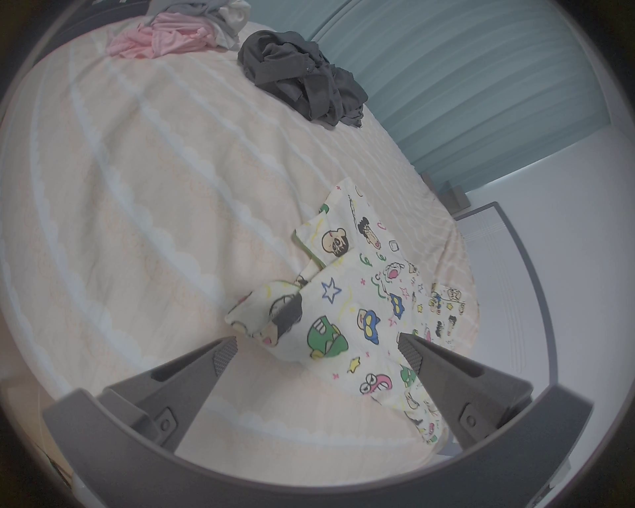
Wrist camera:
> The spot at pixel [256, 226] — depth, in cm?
The camera is 16.7 centimeters from the spot at pixel [256, 226].
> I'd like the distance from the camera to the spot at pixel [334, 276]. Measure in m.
Close to 0.167 meters.
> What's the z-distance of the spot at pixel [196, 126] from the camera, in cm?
Depth: 14.9 centimeters.
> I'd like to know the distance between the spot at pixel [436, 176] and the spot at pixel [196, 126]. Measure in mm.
I get 1729 millimeters.
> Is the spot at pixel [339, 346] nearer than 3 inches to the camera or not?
nope
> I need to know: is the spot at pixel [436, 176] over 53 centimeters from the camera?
yep
